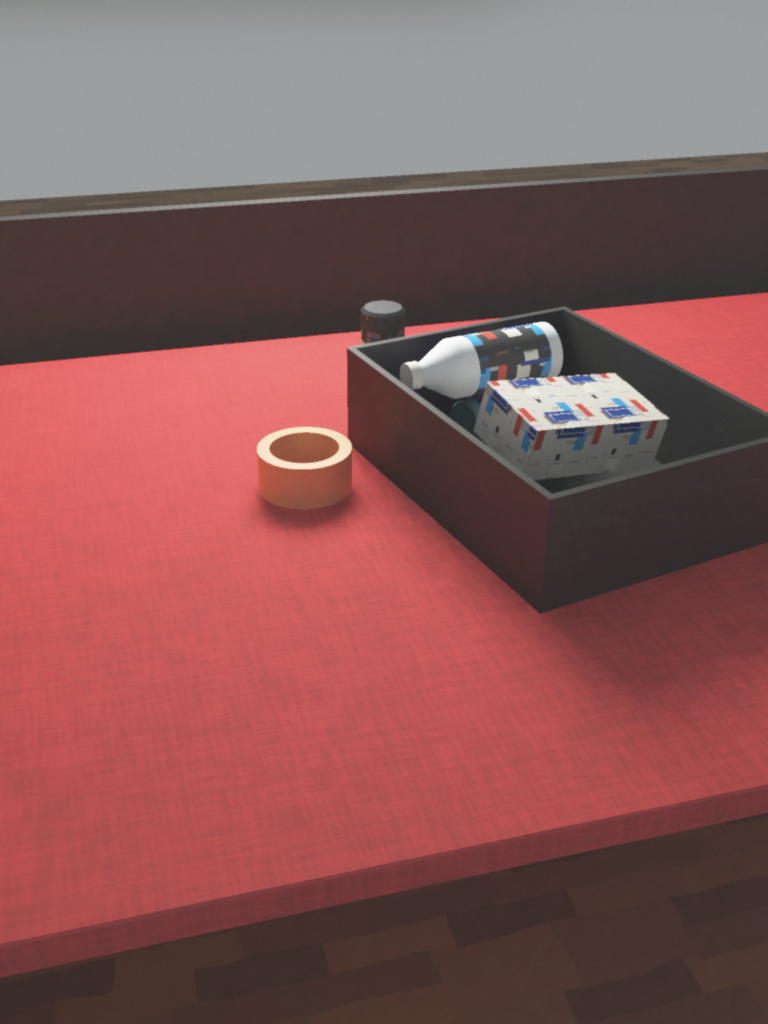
What's the camera depth reading for the bottle @ (486, 360) (centimeters)? Round it.
128 centimeters, roughly.
What's the length of the vector from the bottle @ (486, 360) to the box @ (570, 425) (centimeters)? Round it.
I'd say 18 centimeters.
From the viewpoint of this shot, is the box @ (570, 425) under 200 centimeters away? Yes or no?
Yes
Of pixel (270, 702) and pixel (320, 430), which sits deeper in the scene?
It would be pixel (320, 430).
Please compute the straight-line distance between pixel (320, 430) and pixel (664, 446). Use centimeters. Round it.
It's about 39 centimeters.
Which is further off, pixel (664, 446) or pixel (480, 461)?
The more distant is pixel (664, 446).
